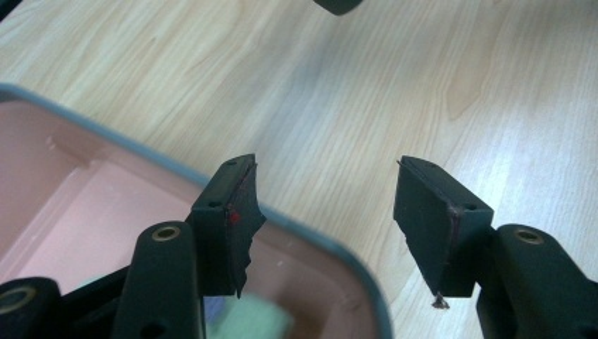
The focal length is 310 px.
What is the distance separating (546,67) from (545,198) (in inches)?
4.29

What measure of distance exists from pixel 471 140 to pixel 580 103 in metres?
0.084

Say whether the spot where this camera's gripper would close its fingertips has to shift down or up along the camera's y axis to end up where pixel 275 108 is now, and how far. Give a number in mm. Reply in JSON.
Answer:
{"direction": "up", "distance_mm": 56}

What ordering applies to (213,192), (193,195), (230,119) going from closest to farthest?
(213,192) → (193,195) → (230,119)

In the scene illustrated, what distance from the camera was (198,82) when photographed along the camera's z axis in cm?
26.9

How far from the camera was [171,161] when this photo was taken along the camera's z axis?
0.797ft

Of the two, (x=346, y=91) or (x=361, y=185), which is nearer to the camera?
(x=361, y=185)

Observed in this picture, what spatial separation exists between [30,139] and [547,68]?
383 millimetres

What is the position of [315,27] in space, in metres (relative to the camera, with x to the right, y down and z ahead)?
(0.016, -0.128, 0.276)

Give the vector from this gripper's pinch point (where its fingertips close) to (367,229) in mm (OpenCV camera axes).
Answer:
(36, 34, 92)

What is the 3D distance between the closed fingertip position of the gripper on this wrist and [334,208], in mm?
103

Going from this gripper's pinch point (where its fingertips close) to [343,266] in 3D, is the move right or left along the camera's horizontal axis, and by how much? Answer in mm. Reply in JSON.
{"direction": "right", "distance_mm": 19}

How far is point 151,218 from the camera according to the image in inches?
8.85

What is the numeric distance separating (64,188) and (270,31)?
218mm

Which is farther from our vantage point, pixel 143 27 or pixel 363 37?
pixel 143 27

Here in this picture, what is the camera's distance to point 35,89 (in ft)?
0.953

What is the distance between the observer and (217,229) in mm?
69

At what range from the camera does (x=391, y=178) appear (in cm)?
21.5

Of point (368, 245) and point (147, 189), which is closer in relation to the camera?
point (368, 245)

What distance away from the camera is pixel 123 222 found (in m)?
0.227

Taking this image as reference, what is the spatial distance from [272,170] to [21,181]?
180mm

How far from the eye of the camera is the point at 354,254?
0.654ft

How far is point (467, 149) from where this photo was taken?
0.709 feet

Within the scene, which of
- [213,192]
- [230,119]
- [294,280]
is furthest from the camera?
[230,119]

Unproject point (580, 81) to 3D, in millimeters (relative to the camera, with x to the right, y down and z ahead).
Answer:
(211, -65, 226)

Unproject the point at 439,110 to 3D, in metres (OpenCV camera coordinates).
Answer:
(0.107, -0.044, 0.230)

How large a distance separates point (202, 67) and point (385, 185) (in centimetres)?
19.1
